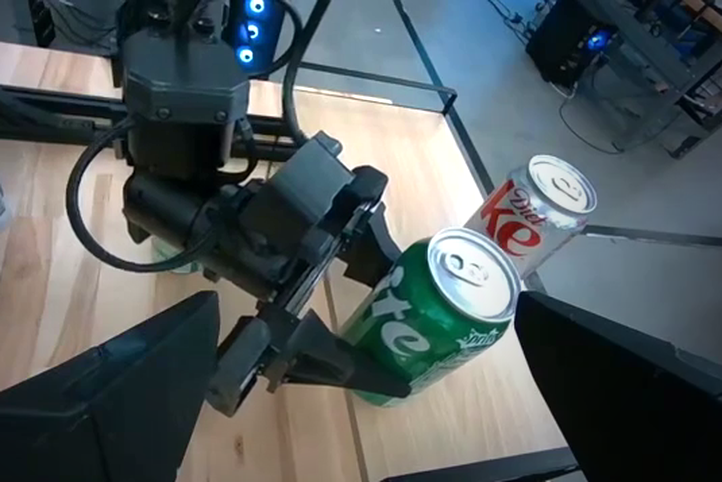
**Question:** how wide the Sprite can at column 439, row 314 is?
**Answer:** 5.9 cm

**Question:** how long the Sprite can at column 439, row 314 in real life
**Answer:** 8.9 cm

